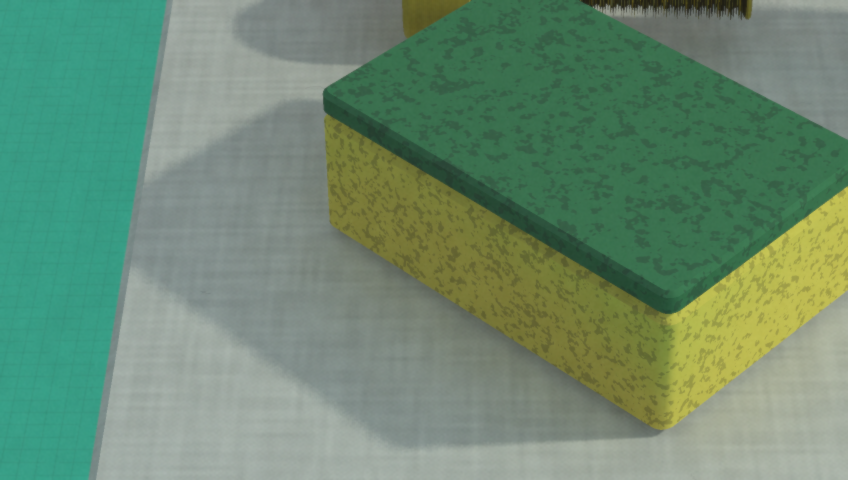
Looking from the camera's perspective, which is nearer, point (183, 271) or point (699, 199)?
point (699, 199)

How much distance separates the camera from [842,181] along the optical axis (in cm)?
50.3

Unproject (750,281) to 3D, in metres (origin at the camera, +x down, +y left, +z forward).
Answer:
(0.008, -0.065, 0.494)

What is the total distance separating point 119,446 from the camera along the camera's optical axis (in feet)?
1.636

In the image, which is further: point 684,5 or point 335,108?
point 684,5

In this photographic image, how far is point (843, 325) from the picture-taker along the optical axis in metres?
0.523

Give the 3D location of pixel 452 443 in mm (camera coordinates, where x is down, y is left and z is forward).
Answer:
(41, -6, 498)

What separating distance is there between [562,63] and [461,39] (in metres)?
0.024

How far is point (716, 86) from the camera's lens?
52.5 centimetres

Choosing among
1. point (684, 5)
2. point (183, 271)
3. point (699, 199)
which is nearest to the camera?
point (699, 199)

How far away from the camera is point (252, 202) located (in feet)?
1.831

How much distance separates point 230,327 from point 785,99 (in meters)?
0.148

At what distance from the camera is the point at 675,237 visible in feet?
1.597

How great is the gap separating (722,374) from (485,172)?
63 mm

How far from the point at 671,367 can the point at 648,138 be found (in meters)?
0.052

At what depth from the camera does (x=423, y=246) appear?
52.6 centimetres

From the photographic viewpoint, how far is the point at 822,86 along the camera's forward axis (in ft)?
1.930

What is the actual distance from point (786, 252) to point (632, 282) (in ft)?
0.128

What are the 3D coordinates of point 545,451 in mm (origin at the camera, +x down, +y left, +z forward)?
(42, -24, 496)

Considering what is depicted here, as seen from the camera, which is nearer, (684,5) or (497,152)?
(497,152)

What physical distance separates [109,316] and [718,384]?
130.8 cm

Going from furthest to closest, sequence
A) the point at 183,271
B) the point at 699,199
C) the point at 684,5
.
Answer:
the point at 684,5 > the point at 183,271 > the point at 699,199

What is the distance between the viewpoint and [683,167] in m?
0.504
